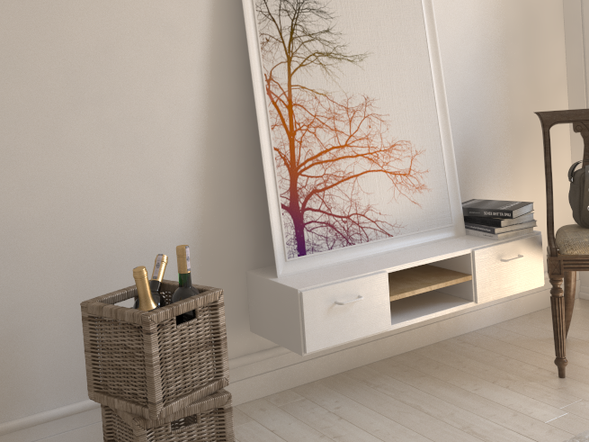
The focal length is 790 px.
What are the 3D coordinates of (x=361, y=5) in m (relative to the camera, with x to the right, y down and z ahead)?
(0.25, -0.79, 2.85)

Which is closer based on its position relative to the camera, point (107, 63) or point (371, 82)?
point (107, 63)

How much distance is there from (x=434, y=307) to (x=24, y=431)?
141 cm

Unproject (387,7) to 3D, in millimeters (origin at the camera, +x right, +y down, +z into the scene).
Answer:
(350, -798, 2916)

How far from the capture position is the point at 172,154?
2.57 metres

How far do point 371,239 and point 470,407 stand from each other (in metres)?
0.64

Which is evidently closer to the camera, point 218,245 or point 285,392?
point 218,245

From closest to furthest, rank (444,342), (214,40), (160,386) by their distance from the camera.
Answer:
(160,386)
(214,40)
(444,342)

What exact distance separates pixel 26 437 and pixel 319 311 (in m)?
0.94

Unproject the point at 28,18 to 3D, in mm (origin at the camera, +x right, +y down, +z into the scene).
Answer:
(-786, -593, 2268)

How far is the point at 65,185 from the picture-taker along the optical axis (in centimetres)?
240

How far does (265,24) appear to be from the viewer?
8.65 feet

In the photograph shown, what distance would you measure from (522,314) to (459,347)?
18.7 inches

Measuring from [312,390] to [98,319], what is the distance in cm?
100

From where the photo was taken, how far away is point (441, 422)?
2582mm

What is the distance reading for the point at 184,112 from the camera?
8.46 ft

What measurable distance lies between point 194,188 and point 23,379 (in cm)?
77

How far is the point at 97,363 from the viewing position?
2185 mm

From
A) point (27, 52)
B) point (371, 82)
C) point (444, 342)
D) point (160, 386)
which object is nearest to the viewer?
point (160, 386)

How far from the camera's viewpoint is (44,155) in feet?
7.71

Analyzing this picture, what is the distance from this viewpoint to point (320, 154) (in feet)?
9.04

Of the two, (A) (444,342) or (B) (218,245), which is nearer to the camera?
(B) (218,245)

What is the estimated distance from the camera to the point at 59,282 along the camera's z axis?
2427 millimetres
